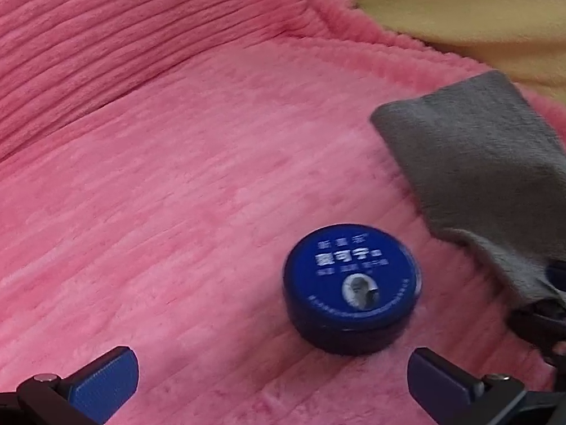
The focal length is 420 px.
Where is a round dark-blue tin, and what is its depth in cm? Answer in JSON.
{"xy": [352, 280], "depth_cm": 19.1}
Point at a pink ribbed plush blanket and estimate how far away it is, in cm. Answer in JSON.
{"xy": [93, 105], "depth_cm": 38.0}
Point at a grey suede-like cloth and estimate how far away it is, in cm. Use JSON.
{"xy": [497, 184], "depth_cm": 21.9}
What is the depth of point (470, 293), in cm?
20.5
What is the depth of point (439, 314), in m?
0.200
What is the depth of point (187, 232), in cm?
25.4
